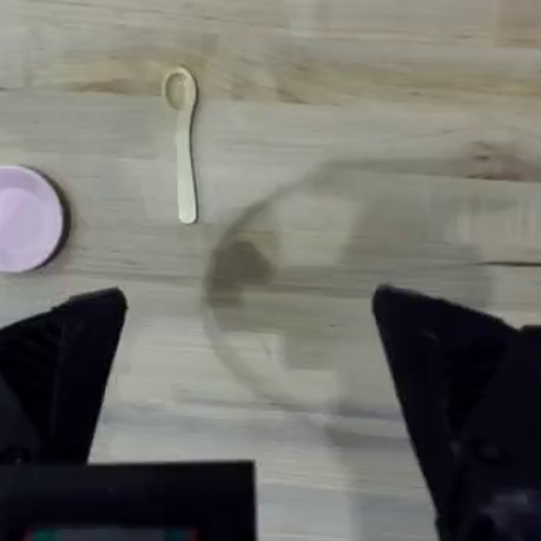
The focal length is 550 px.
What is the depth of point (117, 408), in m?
0.419
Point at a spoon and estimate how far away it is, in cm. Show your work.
Location: (182, 143)
Endpoints: (179, 66), (179, 220)
Span in the image = 220 - 66 = 154 px
True span ≈ 10.9 cm
Depth = focal length × true span / span in the image = 550 × 10.9 / 154 = 38.9 cm
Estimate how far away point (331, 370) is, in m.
0.405
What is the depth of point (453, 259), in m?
0.392
